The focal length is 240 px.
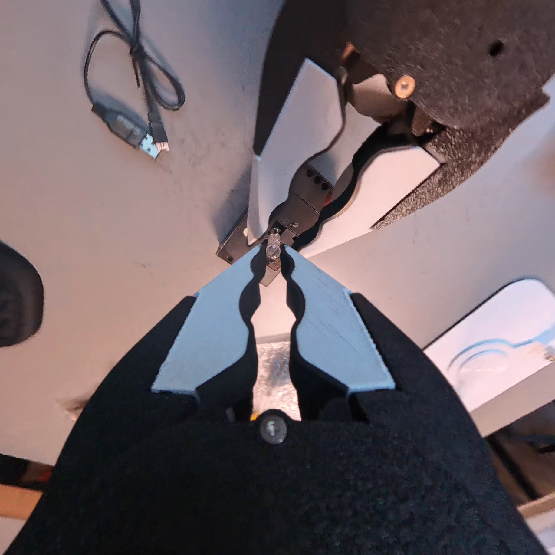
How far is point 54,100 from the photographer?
0.559ft

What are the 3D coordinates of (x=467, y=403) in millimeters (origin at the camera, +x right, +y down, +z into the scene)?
(284, 188, 369)

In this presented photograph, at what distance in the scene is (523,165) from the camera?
8.33 inches

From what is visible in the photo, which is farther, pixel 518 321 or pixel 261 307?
pixel 518 321

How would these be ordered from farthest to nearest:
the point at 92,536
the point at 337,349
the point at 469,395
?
the point at 469,395
the point at 337,349
the point at 92,536

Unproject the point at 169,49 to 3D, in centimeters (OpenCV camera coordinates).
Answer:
(-7.3, -15.4, 16.1)

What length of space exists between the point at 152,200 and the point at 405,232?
235mm

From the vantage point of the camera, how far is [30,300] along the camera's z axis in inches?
9.16

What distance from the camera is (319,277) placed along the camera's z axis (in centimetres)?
10.6

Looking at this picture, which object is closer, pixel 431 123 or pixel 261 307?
pixel 431 123

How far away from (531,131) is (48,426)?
0.64m

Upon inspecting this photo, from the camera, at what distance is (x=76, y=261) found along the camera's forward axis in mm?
230

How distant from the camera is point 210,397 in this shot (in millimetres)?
63

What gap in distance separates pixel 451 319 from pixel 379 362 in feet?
0.94

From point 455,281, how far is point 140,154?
32.8 centimetres

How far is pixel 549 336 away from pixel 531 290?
92 mm

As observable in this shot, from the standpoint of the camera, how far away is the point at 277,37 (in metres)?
0.08

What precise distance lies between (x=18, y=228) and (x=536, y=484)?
3480 mm

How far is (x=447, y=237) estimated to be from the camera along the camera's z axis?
242 millimetres

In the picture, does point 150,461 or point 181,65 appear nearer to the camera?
point 150,461

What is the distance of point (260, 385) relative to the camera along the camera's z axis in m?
0.31

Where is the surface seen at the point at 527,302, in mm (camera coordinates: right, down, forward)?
(287, 28, 283)

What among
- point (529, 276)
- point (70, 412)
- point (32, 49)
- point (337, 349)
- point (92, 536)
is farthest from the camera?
point (70, 412)
